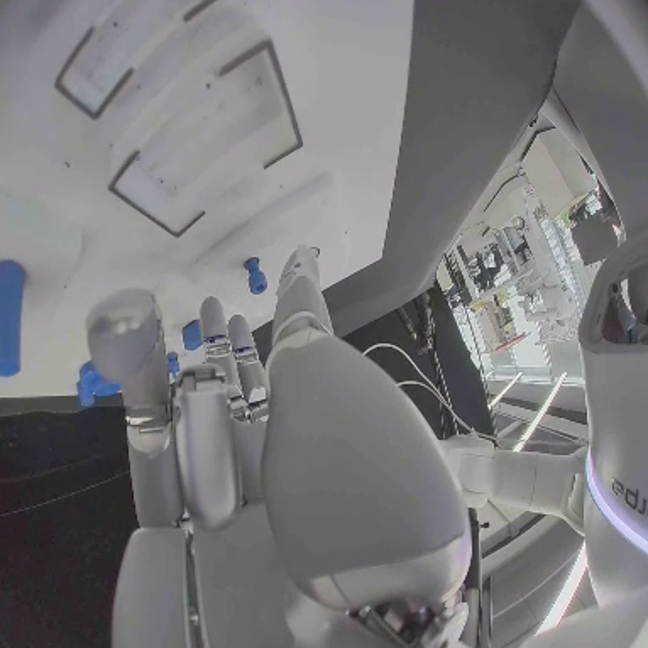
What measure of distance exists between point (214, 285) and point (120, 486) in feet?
2.642

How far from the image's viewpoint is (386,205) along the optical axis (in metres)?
0.192

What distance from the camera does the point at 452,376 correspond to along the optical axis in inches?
45.28

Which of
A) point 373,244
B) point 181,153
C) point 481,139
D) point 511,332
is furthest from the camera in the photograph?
point 511,332

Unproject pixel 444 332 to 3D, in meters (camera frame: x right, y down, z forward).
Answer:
(0.703, 0.027, 1.235)

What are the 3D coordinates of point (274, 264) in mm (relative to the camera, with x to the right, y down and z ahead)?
(-40, -40, 183)

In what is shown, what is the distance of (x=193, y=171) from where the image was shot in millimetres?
73

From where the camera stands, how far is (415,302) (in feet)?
2.562

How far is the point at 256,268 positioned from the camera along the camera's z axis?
0.515 feet

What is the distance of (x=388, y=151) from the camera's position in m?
0.135

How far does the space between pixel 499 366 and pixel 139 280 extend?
416.1 cm

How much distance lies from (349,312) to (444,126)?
0.353 meters

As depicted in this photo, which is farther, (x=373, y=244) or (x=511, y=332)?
(x=511, y=332)

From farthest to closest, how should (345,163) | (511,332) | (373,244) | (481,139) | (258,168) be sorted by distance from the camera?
1. (511,332)
2. (373,244)
3. (481,139)
4. (345,163)
5. (258,168)

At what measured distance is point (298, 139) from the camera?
0.085 m

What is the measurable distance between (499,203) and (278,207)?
10.820 feet

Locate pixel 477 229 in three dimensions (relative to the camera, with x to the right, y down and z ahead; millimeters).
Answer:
(2258, -1162, 2857)

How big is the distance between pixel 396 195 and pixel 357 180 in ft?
0.188

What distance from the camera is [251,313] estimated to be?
24.7 centimetres

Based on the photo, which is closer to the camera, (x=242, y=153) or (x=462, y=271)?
(x=242, y=153)

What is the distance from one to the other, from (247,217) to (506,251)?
3699 millimetres

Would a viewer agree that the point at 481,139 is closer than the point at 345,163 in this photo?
No

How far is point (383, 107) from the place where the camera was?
0.341 ft
